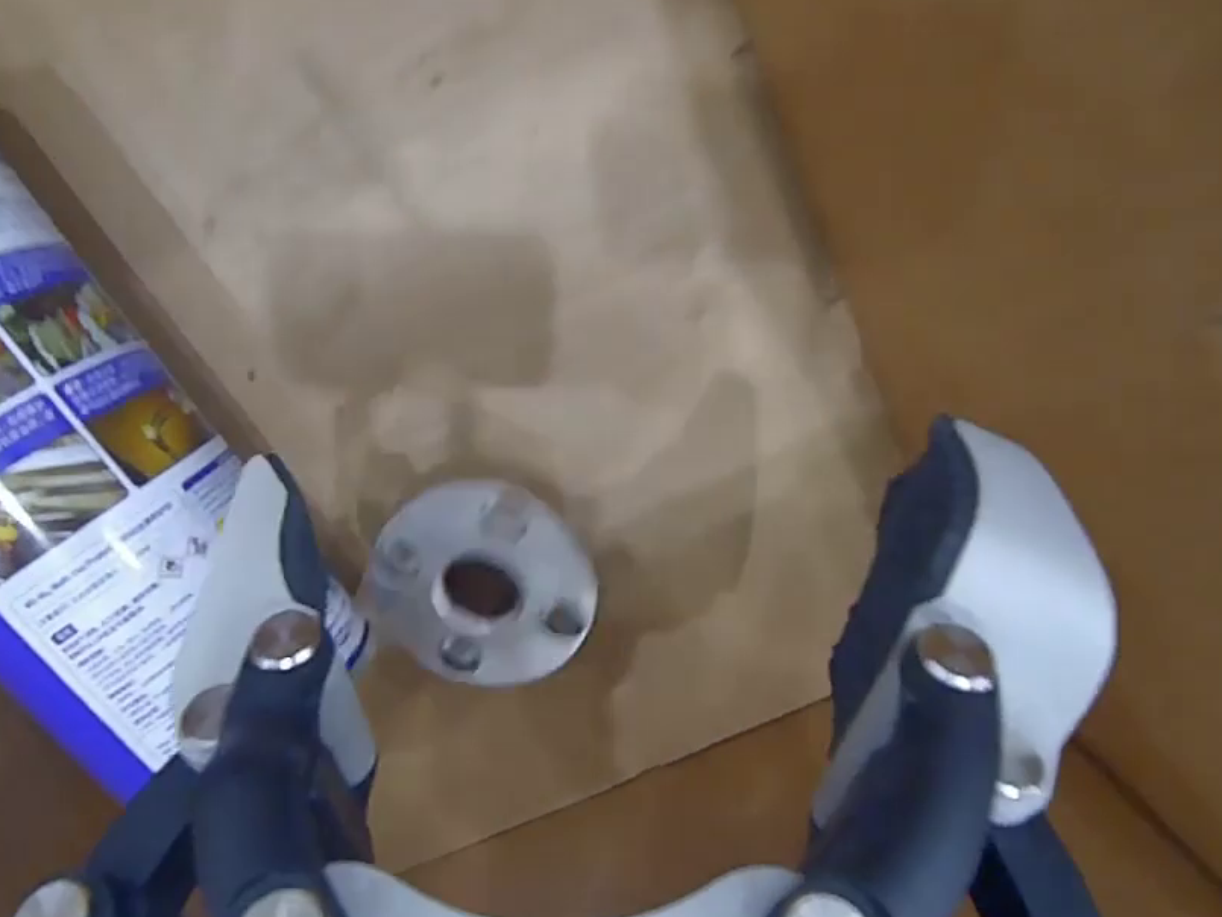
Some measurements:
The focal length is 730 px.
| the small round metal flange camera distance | 18 cm. |
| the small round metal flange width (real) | 6 cm. |
